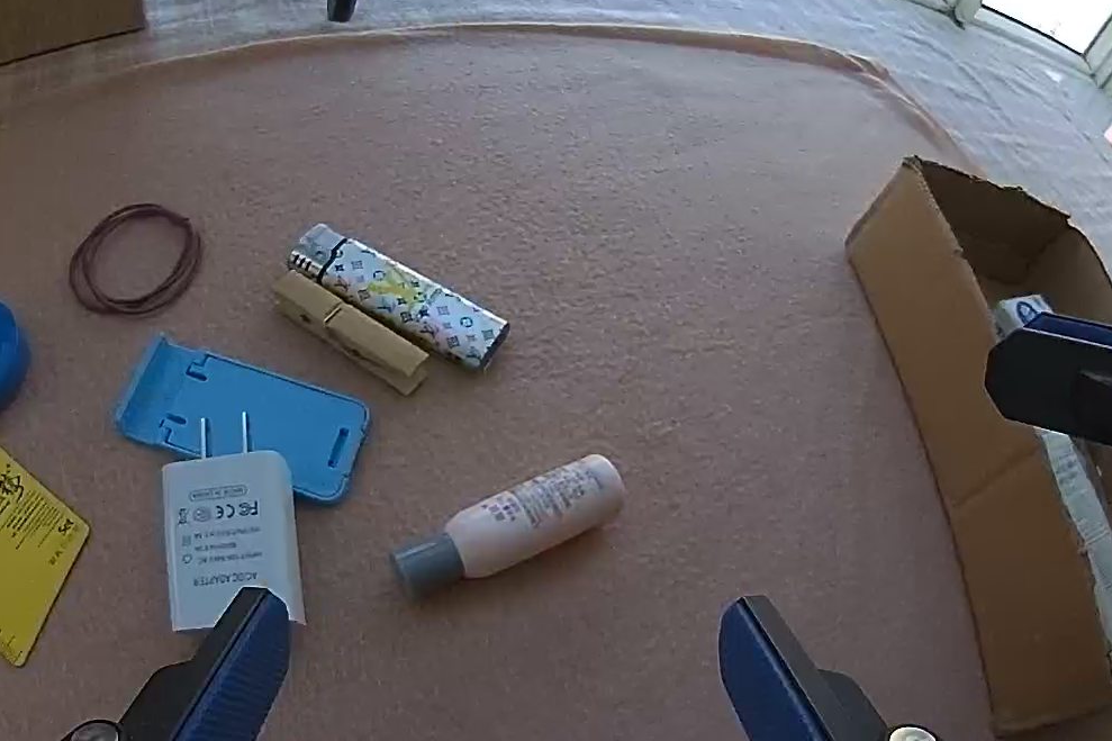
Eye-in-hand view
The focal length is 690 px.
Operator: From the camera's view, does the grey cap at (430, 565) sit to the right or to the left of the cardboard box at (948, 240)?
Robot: left
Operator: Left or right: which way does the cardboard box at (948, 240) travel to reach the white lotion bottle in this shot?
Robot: left
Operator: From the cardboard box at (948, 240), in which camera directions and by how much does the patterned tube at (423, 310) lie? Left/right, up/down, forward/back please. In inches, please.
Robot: left 8.5, down 1.5, back 0.4
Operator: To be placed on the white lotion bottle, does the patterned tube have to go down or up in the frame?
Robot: down
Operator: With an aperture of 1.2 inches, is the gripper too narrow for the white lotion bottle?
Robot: Nope.
